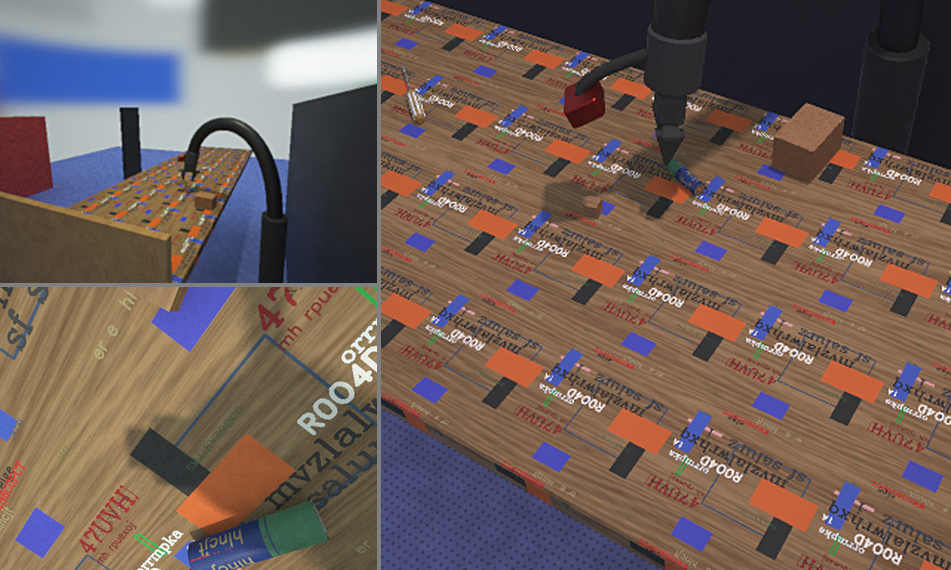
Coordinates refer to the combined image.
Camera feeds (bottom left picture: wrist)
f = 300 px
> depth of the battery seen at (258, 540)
Approximately 5.4 inches.
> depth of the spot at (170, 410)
Approximately 5.4 inches.
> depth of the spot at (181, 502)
Approximately 6.1 inches.
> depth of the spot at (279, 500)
Approximately 5.8 inches.
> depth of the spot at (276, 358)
Approximately 4.8 inches.
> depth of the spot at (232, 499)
Approximately 5.9 inches.
